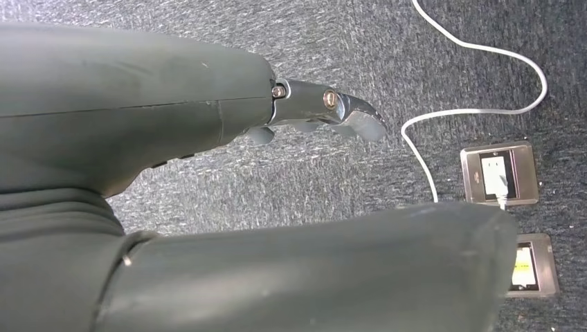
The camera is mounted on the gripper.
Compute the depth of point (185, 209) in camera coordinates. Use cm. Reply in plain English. Around 80.6 centimeters.
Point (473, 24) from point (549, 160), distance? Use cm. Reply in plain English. Looks like 28.4 centimeters.
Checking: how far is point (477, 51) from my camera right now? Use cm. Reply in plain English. About 55.5 centimeters from the camera.
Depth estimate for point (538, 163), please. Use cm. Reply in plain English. That's 53.4 centimeters.
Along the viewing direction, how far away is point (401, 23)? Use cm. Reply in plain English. 59.4 centimeters from the camera.
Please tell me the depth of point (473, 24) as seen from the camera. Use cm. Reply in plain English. It's about 55.3 centimeters away.
